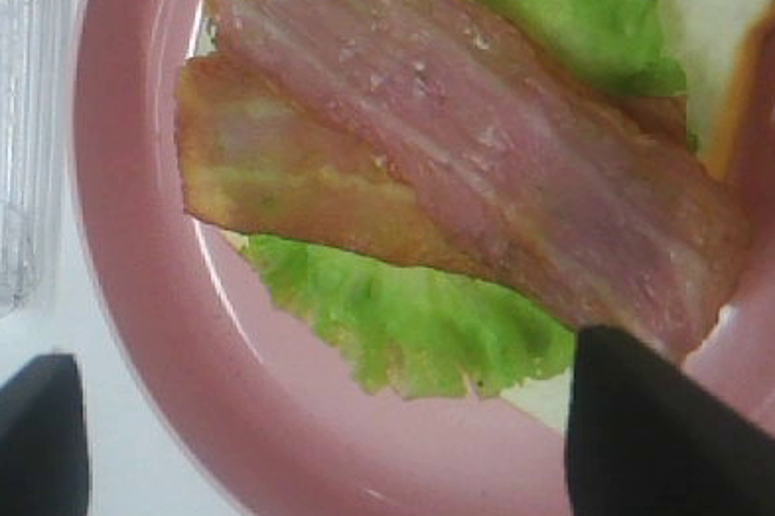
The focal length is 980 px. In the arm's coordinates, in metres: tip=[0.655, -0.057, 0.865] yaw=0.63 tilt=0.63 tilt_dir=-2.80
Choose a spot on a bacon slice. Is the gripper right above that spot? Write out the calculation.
Bacon slice: pixel (586, 211)
Going straight down, the gripper lands at: (557, 244)
Error right in the image ~ 0.005 m
Error up in the image ~ 0.007 m
Image right, in the arm's axes = (cos(yaw), sin(yaw)) = (cos(0.63), sin(0.63)) = (0.808, 0.589)
Image up, in the arm's axes = (-sin(yaw), cos(yaw)) = (-0.589, 0.808)
Move = error right * image right + error up * image up = 0.005 * (0.808, 0.589) + 0.007 * (-0.589, 0.808) = (0.000, 0.009) m
New position = tip + move = (0.655, -0.057) + (0.000, 0.009) = (0.655, -0.048) m
Length of the move = sqrt(0.000**2 + 0.009**2) = 0.009 m
Lined up (within 0.02 m)? 0.009 < 0.02, so yes
